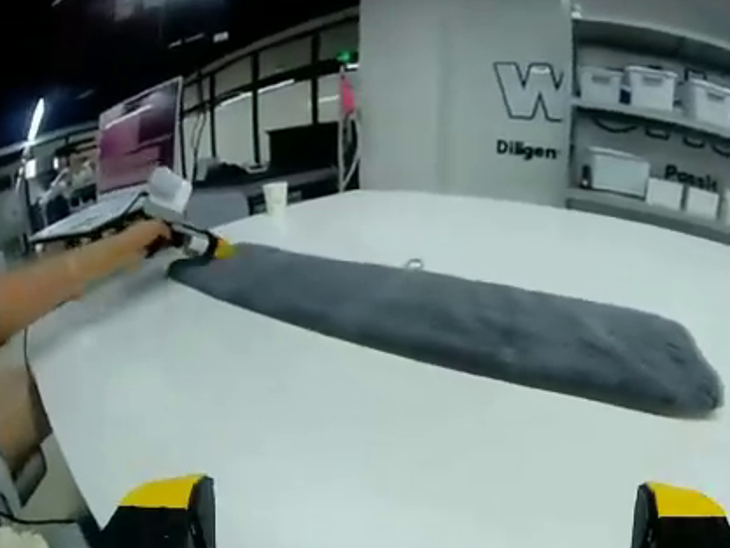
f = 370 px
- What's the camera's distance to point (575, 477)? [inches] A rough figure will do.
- 7 in
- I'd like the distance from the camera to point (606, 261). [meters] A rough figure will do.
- 0.53 m
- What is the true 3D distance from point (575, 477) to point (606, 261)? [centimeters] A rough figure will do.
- 49 cm
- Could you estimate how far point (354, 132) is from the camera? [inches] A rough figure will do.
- 113 in
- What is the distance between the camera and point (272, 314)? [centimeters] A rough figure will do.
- 40 cm
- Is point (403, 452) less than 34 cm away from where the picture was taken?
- Yes
